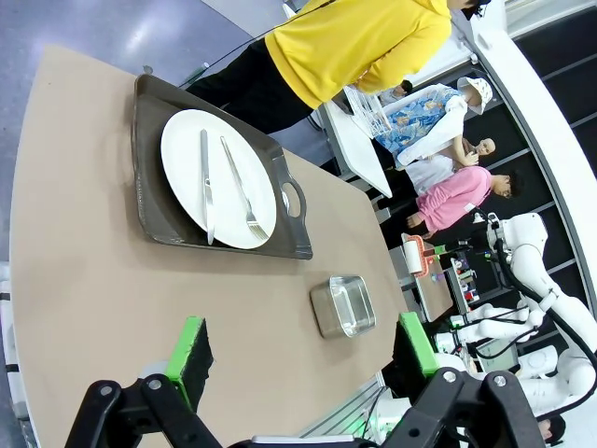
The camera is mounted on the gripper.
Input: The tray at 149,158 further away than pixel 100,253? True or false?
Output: true
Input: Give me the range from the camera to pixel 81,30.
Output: 131.6 centimetres.
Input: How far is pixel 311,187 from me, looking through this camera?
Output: Roughly 87.6 centimetres from the viewpoint.
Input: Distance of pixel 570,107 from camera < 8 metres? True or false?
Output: true
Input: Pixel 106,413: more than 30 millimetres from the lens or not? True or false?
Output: true
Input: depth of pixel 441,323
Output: 218.1 centimetres or so.
